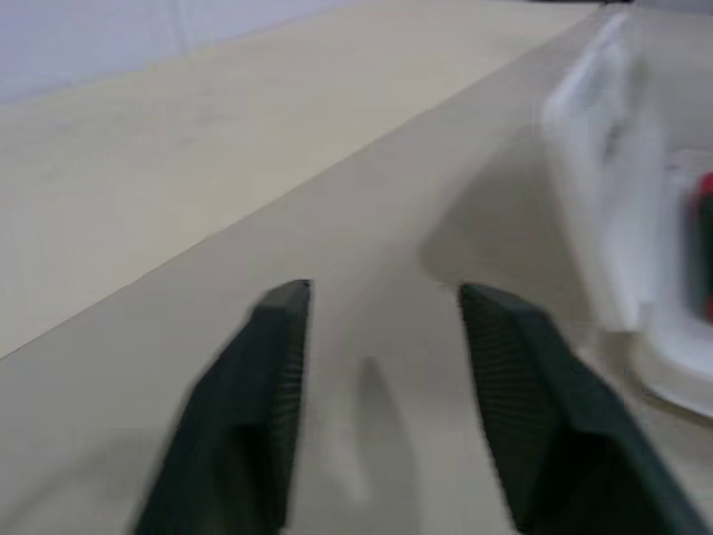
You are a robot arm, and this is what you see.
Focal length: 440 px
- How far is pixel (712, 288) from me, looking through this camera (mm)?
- 178 mm
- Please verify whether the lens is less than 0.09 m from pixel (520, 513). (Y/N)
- Y
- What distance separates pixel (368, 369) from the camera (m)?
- 0.170 m
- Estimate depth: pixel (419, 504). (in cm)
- 12.9 cm
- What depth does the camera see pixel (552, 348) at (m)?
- 0.069 m
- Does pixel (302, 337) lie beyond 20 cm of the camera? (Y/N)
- N
